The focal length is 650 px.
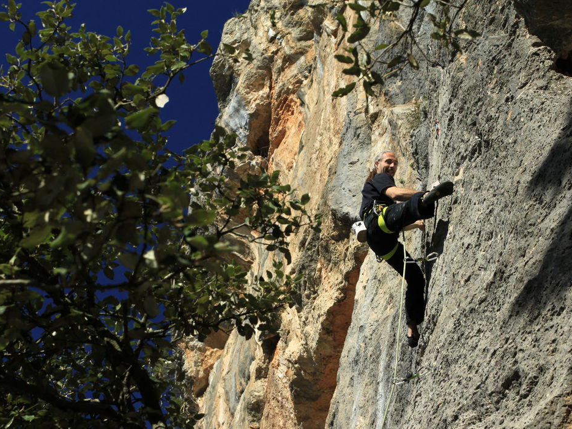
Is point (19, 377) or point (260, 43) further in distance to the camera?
point (260, 43)

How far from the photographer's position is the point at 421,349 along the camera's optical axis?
5003 mm

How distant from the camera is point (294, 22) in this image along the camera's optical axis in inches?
562

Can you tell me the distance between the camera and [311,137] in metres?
11.8

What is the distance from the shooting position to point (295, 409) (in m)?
9.77

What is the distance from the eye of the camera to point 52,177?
7.89 feet

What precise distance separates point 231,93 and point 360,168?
30.7 feet

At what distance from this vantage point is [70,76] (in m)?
2.61

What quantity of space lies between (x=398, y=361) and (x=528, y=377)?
6.67 feet

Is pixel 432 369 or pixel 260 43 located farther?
pixel 260 43

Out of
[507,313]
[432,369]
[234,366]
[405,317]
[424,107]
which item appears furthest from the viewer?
[234,366]

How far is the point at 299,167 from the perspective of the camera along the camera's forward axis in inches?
481

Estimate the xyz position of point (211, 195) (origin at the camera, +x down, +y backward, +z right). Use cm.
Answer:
(-15, -518, -59)

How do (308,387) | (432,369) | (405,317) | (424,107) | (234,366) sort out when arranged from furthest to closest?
(234,366) > (308,387) > (424,107) > (405,317) > (432,369)

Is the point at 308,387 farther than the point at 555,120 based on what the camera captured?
Yes

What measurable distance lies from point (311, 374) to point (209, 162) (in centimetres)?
498

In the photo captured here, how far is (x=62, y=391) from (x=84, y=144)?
545 cm

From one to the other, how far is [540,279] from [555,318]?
29 centimetres

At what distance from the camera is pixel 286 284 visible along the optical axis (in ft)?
20.9

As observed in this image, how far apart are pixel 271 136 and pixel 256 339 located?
5.19 m

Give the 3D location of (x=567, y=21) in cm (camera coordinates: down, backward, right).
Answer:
(-139, -471, 203)

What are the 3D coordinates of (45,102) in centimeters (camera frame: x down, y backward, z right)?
(-55, -323, -119)

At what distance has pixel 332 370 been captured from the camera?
30.3 ft
